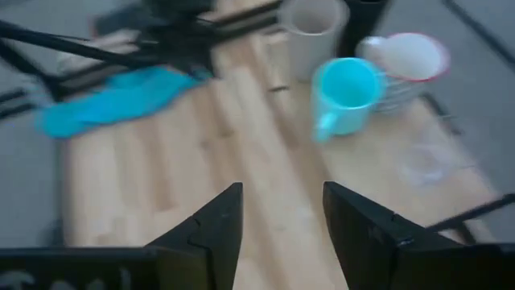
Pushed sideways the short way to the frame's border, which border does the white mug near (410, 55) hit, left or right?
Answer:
Right.
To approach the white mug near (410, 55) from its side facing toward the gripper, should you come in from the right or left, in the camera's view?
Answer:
Left.
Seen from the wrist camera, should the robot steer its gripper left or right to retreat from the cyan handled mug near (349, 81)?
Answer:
Left.
